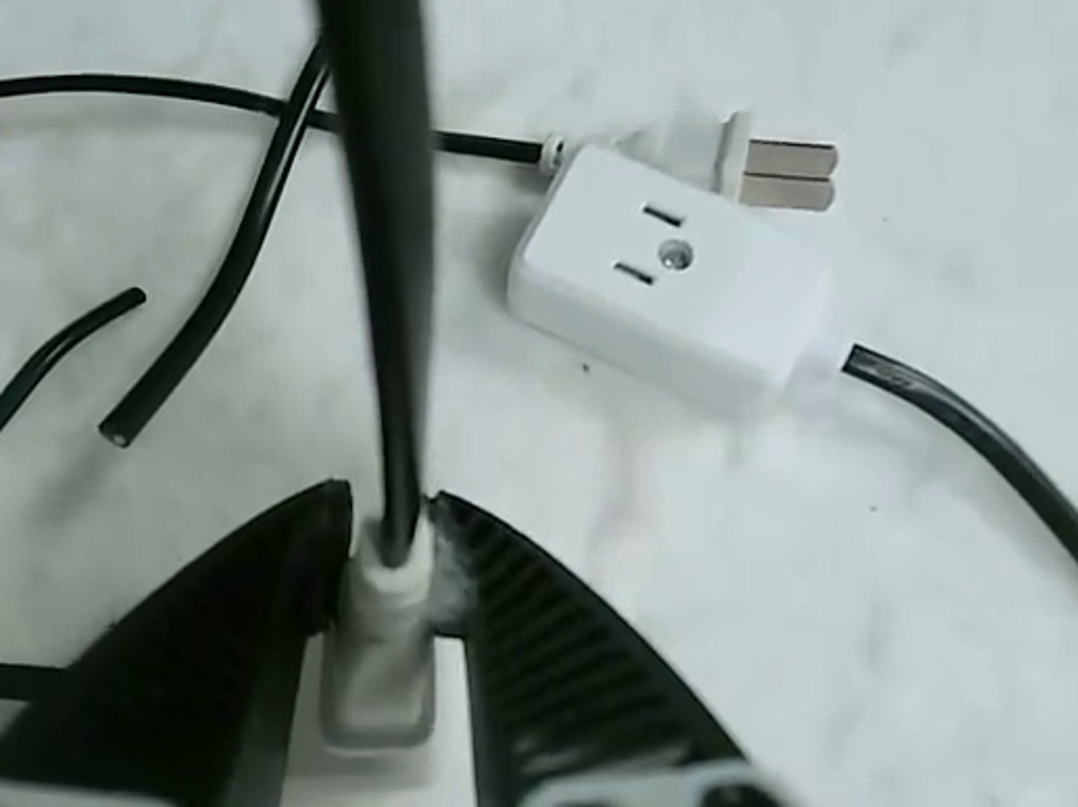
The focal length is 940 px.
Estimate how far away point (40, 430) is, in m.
0.165
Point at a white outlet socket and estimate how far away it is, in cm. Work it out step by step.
Pixel: (676, 278)
Edges: (633, 372), (716, 195)
Apparent span = √((716 − 633)² + (372 − 195)²) = 195 px
Physical span ≈ 3.2 cm
Depth = focal length × physical span ÷ apparent span = 940 × 3.2 ÷ 195 = 15.4 cm
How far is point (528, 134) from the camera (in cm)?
18.3
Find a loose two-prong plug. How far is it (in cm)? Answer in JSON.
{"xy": [770, 167], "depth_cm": 17.4}
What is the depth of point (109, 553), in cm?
15.7
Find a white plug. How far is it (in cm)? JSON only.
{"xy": [376, 672], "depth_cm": 12.0}
